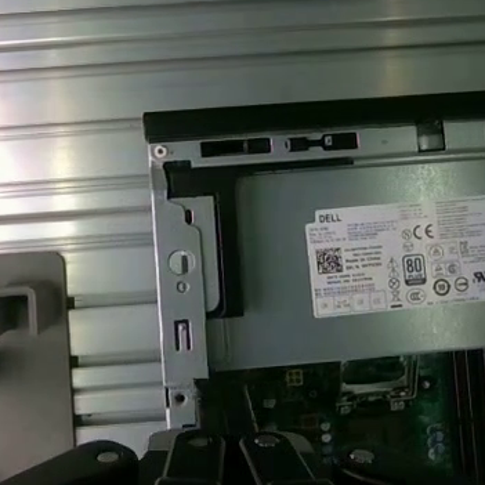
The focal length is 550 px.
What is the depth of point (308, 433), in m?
0.35
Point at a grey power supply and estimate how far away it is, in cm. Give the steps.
Pixel: (379, 259)
Endpoints: (359, 161), (377, 355)
Span in pixels = sqrt((377 - 359)^2 + (355 - 161)^2) = 195 px
Real span: about 7.7 cm
Depth = focal length * real span / span in pixels = 550 * 7.7 / 195 = 21.7 cm
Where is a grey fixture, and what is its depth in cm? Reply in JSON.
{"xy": [21, 398], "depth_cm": 36.2}
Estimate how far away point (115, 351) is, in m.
0.37
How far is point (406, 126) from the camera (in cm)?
21.0
